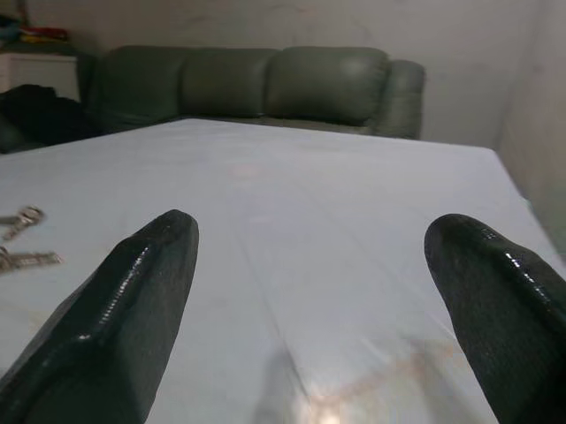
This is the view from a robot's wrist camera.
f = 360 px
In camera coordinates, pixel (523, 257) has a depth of 7.2 cm.
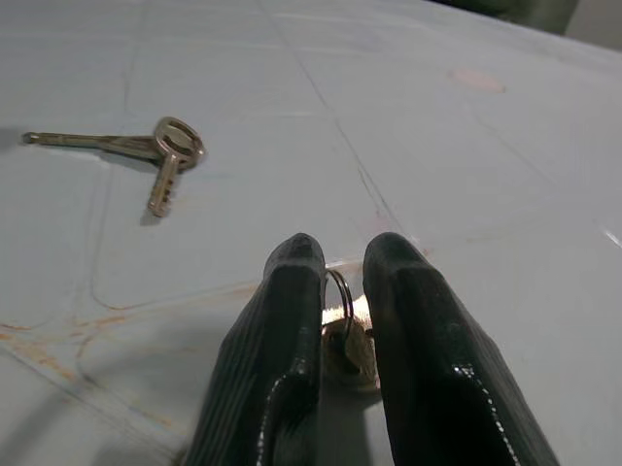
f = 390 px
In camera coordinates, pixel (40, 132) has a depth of 16.9 cm.
